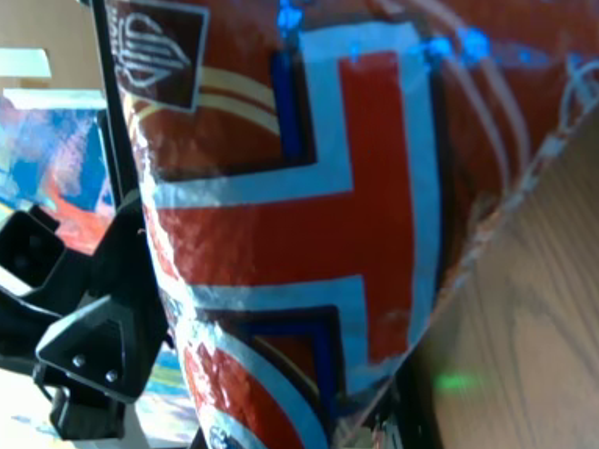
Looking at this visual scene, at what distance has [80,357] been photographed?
0.274 meters

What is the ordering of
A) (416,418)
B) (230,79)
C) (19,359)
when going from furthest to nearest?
1. (416,418)
2. (19,359)
3. (230,79)

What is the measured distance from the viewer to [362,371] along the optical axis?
62 mm

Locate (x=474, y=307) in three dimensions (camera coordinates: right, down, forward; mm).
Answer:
(124, 60, 374)

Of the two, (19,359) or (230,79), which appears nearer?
(230,79)

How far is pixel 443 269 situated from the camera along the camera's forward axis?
63mm

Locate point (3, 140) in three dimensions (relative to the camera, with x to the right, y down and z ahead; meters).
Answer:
(-0.550, -0.158, 0.898)

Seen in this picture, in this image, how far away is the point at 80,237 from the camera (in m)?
1.073

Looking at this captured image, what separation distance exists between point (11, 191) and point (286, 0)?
1.081m

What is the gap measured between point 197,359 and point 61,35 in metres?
0.861

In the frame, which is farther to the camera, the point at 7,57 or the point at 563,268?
the point at 7,57

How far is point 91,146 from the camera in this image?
3.060ft

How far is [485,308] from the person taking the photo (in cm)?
36.0

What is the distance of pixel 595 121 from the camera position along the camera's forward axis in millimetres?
273

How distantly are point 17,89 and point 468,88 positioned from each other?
940 mm

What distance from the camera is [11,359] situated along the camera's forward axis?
1.194 feet

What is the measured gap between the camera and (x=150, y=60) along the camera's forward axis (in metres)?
0.056

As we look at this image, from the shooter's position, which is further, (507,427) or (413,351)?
(413,351)

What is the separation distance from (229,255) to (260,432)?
0.022 m

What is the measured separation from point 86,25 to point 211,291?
843 millimetres

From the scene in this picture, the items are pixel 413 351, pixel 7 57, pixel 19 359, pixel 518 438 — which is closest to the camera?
pixel 518 438

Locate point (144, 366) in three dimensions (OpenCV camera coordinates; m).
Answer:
(-0.088, 0.081, 0.277)

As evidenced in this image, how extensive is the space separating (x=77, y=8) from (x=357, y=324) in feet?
2.770
